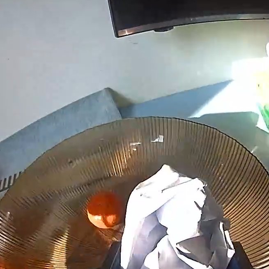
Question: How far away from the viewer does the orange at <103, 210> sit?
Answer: About 25 centimetres.

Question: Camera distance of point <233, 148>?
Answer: The depth is 23 centimetres.

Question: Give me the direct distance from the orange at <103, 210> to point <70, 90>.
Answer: Looks like 26 centimetres.

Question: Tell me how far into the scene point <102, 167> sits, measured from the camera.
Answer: Looks like 31 centimetres.

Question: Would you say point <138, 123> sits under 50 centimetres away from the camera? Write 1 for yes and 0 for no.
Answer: 1

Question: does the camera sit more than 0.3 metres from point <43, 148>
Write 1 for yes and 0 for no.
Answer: 1

